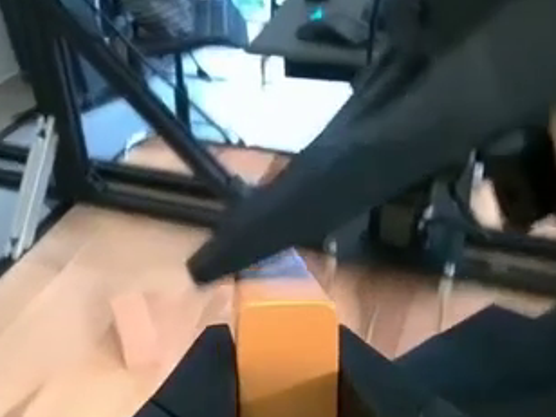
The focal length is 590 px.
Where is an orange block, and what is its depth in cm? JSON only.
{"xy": [284, 305], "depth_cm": 8.6}
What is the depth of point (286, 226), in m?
0.12
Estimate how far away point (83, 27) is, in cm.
55.1
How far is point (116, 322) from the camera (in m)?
0.50
